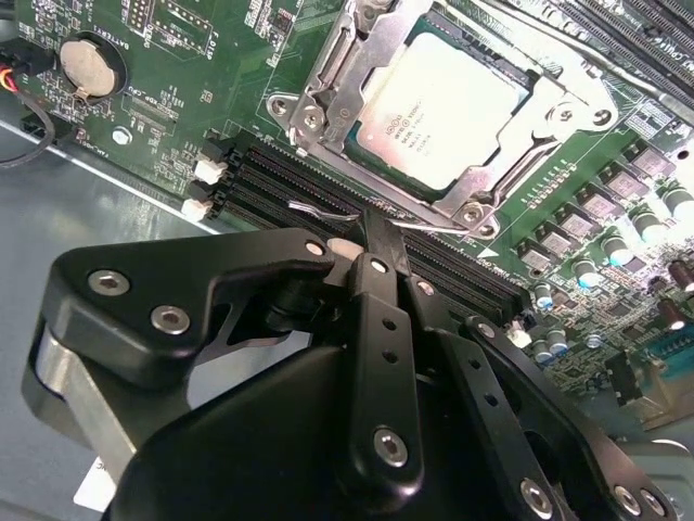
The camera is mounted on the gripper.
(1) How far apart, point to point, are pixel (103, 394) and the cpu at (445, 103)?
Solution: Around 0.124 metres.
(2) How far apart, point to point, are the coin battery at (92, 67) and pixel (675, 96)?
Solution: Around 0.196 metres.
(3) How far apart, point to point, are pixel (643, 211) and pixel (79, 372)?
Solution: Around 0.183 metres.
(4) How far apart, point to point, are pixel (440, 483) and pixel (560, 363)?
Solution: Around 0.181 metres.
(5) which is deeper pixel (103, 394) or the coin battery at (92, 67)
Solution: The coin battery at (92, 67) is further away.
